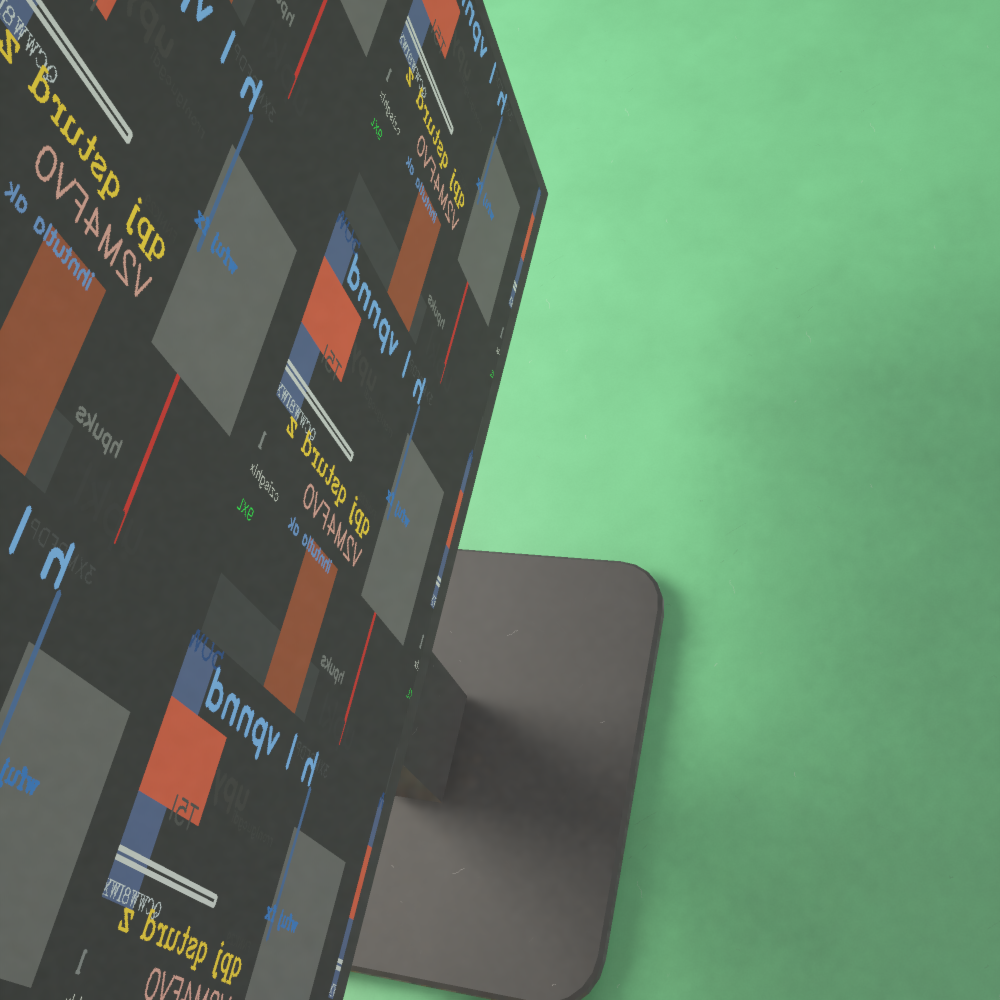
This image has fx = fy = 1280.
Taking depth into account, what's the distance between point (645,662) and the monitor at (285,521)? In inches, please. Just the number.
9.8
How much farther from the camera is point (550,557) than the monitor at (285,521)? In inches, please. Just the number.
9.2
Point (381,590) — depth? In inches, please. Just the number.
20.2
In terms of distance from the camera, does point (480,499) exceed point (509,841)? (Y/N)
Y
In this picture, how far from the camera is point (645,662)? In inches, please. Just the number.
24.7
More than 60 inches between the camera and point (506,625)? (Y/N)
N
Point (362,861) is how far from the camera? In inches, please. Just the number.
20.2
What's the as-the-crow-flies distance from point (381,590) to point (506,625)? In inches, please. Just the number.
6.1
